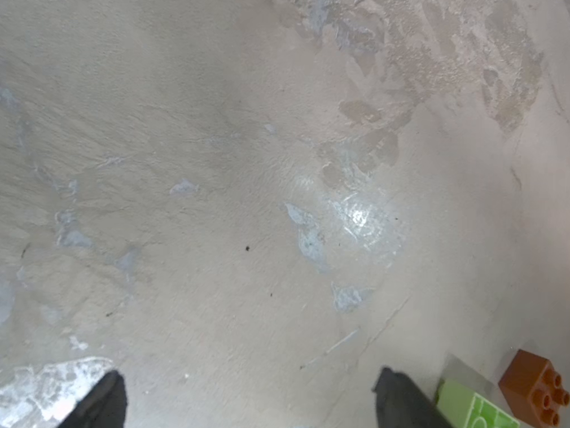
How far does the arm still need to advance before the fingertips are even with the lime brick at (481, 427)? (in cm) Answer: 6.8
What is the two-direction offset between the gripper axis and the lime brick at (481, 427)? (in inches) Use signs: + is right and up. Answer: +4.9, -4.9
